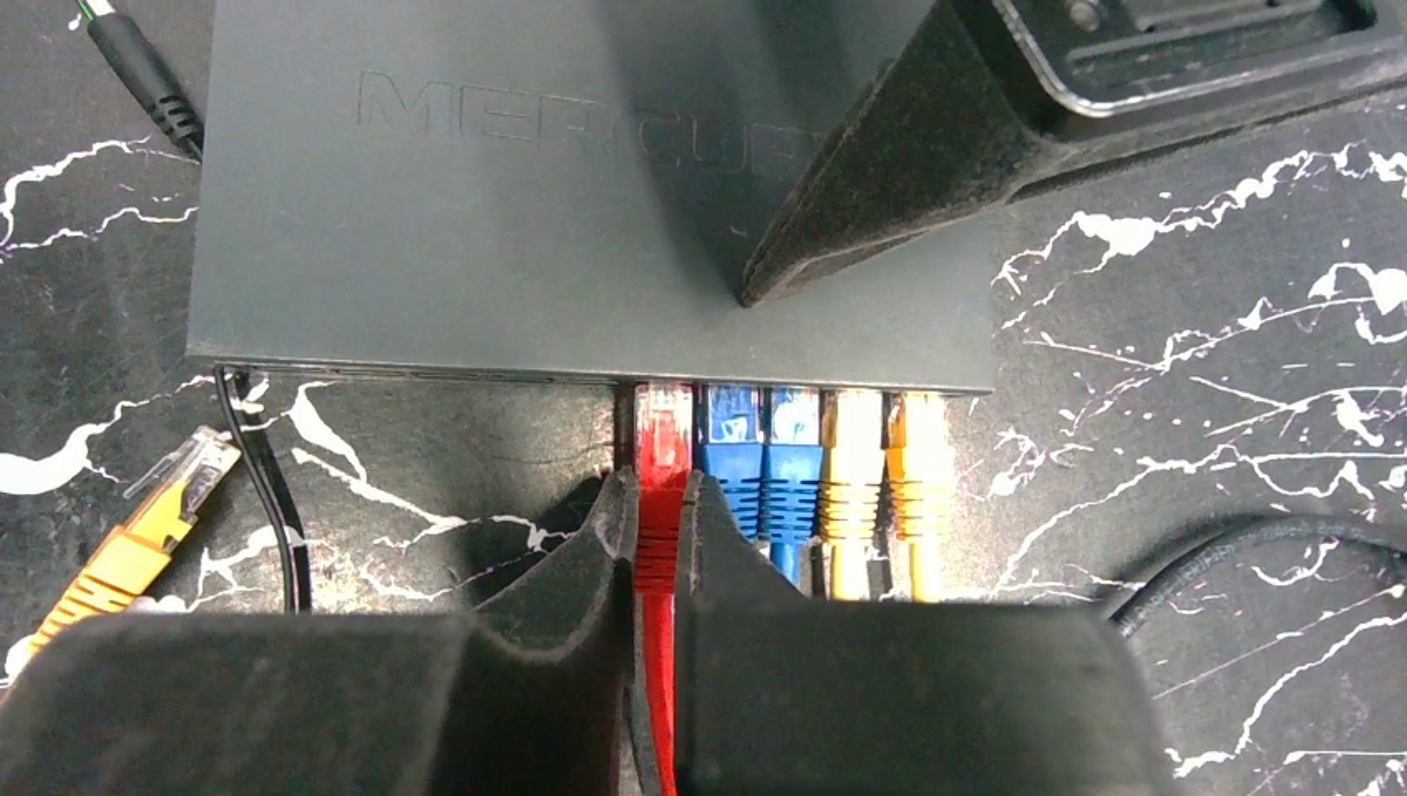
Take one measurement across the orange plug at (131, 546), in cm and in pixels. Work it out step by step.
Actual span ≈ 1.1 cm
Edge pixels: (110, 532), (162, 567)
Span in the image = √((162 − 110)² + (567 − 532)²) = 63 px
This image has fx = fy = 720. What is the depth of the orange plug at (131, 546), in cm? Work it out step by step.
Distance = focal length × actual span ÷ span in the image = 720 × 1.1 ÷ 63 = 12.6 cm
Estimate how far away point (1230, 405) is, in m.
0.211
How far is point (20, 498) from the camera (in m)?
0.132
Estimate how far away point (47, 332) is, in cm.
13.6
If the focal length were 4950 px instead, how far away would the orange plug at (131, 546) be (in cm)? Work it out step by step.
Distance = focal length × actual span ÷ span in the image = 4950 × 1.1 ÷ 63 = 86.4 cm
